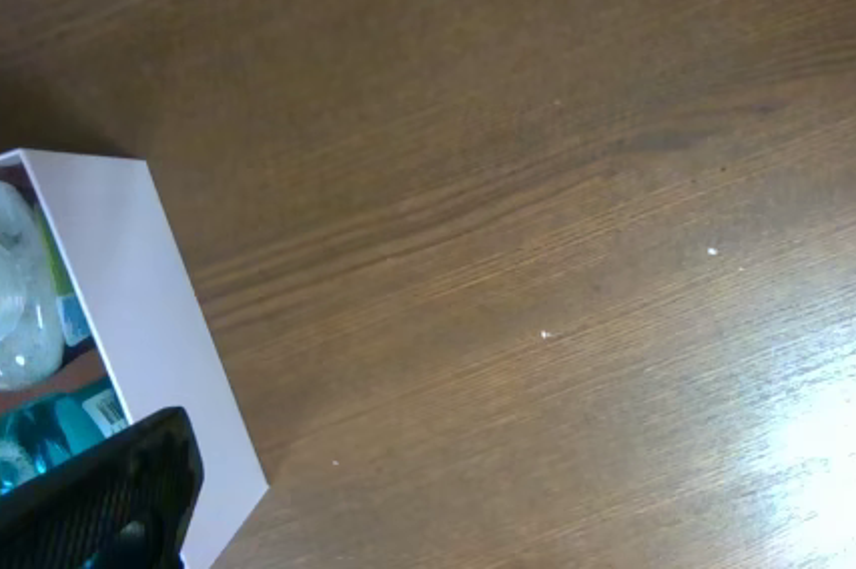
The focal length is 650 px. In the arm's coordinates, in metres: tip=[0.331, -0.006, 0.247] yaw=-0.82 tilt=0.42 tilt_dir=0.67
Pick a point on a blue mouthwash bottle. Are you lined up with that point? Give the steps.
Blue mouthwash bottle: pixel (19, 445)
Spot straight below the gripper: (493, 267)
Offset right in the image ≈ -0.174 m
Offset up in the image ≈ -0.055 m
Image right, in the arm's axes = (cos(yaw), sin(yaw)) = (cos(-0.82), sin(-0.82)) = (0.682, -0.731)
Image up, in the arm's axes = (-sin(yaw), cos(yaw)) = (0.731, 0.682)
Move = offset right · image right + offset up · image up = -0.174 · (0.682, -0.731) + (-0.055) · (0.731, 0.682) = (-0.159, 0.090) m
Target = tip + move = (0.331, -0.006) + (-0.159, 0.090) = (0.172, 0.084) m
Length of the move = √((-0.159)² + 0.090²) = 0.183 m
Lined up (within 0.02 m)? 0.183 ≥ 0.02, so no
